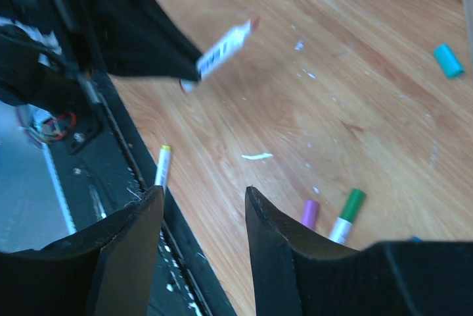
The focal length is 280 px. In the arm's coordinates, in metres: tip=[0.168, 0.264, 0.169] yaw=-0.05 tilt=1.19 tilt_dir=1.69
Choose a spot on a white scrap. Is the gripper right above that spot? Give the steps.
White scrap: at (265, 155)
Spot straight below the gripper: (272, 216)
Error right in the image: about -0.004 m
Error up in the image: about 0.065 m
Image right, in the arm's axes = (cos(yaw), sin(yaw)) = (cos(-0.05), sin(-0.05)) = (0.999, -0.050)
Image up, in the arm's axes = (-sin(yaw), cos(yaw)) = (0.050, 0.999)
Move = error right * image right + error up * image up = -0.004 * (0.999, -0.050) + 0.065 * (0.050, 0.999) = (-0.001, 0.065) m
Target = tip + move = (0.168, 0.264) + (-0.001, 0.065) = (0.167, 0.329) m
Length of the move = sqrt((-0.001)^2 + 0.065^2) = 0.065 m
Lined up (within 0.02 m)? 0.065 >= 0.02, so no
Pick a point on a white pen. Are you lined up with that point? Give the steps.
White pen: at (230, 43)
Spot straight below the gripper: (272, 216)
Error right in the image: about 0.007 m (measured parallel to the ground, though from here the point appears left of the landing spot)
Error up in the image: about 0.109 m
Image right, in the arm's axes = (cos(yaw), sin(yaw)) = (cos(-0.05), sin(-0.05)) = (0.999, -0.050)
Image up, in the arm's axes = (-sin(yaw), cos(yaw)) = (0.050, 0.999)
Move = error right * image right + error up * image up = 0.007 * (0.999, -0.050) + 0.109 * (0.050, 0.999) = (0.012, 0.109) m
Target = tip + move = (0.168, 0.264) + (0.012, 0.109) = (0.180, 0.373) m
Length of the move = sqrt(0.012^2 + 0.109^2) = 0.110 m
Lined up (within 0.02 m)? 0.110 >= 0.02, so no
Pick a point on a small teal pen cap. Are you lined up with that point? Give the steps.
Small teal pen cap: at (449, 62)
Spot straight below the gripper: (272, 216)
Error right in the image: about 0.169 m
Error up in the image: about 0.127 m
Image right, in the arm's axes = (cos(yaw), sin(yaw)) = (cos(-0.05), sin(-0.05)) = (0.999, -0.050)
Image up, in the arm's axes = (-sin(yaw), cos(yaw)) = (0.050, 0.999)
Move = error right * image right + error up * image up = 0.169 * (0.999, -0.050) + 0.127 * (0.050, 0.999) = (0.175, 0.118) m
Target = tip + move = (0.168, 0.264) + (0.175, 0.118) = (0.343, 0.382) m
Length of the move = sqrt(0.175^2 + 0.118^2) = 0.211 m
Lined up (within 0.02 m)? 0.211 >= 0.02, so no
